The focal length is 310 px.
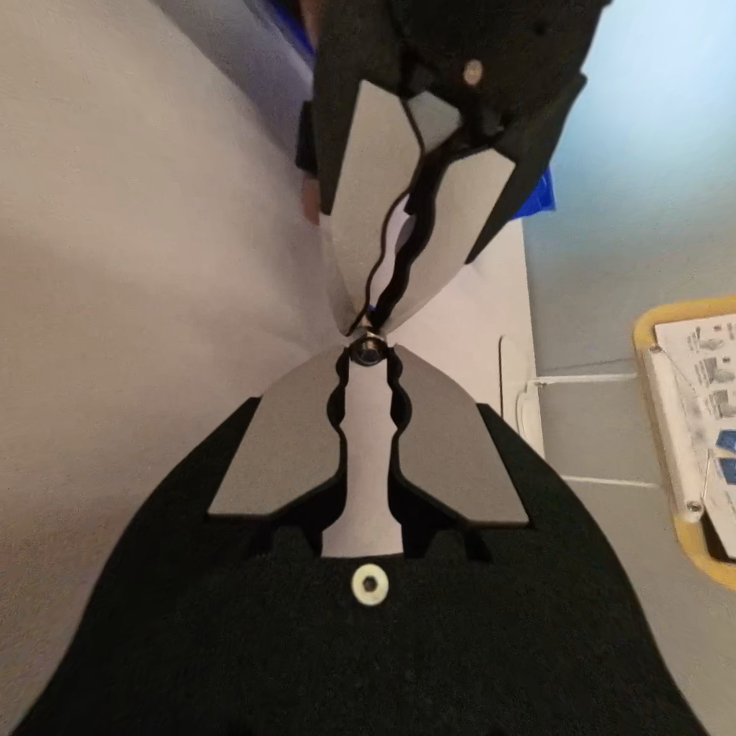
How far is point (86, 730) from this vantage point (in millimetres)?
36

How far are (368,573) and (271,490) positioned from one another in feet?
0.088

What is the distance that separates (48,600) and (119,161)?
0.150 metres

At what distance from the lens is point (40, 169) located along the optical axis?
102 millimetres

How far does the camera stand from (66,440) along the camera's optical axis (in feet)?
0.317

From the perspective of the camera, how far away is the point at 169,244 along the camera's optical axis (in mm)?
128

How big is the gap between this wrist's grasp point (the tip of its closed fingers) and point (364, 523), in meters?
0.112

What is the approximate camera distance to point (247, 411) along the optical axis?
0.285 feet

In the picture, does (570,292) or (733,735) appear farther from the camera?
(570,292)

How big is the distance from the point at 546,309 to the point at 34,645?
2.276 feet

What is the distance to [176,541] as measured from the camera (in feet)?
0.188

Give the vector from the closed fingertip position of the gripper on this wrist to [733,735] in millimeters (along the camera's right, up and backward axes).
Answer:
(391, -404, -187)

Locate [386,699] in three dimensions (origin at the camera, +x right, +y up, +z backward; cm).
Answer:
(0.2, -4.1, -3.8)

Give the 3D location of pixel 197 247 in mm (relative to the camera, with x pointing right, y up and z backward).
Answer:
(-76, 53, -137)

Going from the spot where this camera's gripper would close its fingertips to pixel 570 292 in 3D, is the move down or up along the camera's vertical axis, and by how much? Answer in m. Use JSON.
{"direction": "up", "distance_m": 0.129}

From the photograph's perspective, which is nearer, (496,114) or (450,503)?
(450,503)

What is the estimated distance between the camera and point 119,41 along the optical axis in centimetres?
12.6

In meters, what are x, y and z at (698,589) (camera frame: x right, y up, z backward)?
(0.400, -0.268, -0.374)

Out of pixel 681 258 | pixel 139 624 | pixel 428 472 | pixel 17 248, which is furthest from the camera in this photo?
pixel 681 258

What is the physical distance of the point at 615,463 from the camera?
1.504ft

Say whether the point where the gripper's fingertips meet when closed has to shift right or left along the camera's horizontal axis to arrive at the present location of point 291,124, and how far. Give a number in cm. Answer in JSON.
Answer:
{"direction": "left", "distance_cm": 4.7}

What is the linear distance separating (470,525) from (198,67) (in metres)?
0.224

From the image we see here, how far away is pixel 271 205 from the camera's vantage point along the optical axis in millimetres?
171

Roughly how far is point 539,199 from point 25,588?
42.4 cm

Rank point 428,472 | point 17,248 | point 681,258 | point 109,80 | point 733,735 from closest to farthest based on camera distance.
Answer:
point 428,472 < point 17,248 < point 109,80 < point 733,735 < point 681,258

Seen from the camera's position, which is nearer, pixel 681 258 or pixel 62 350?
pixel 62 350

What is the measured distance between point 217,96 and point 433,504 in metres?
0.209
